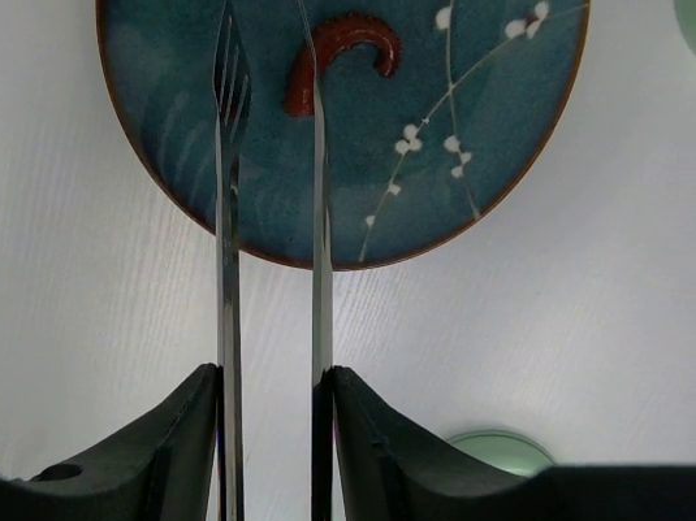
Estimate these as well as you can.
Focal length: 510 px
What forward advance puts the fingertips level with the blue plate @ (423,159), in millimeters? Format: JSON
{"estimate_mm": 140}
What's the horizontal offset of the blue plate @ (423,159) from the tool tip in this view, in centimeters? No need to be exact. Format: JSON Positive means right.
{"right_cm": 7}
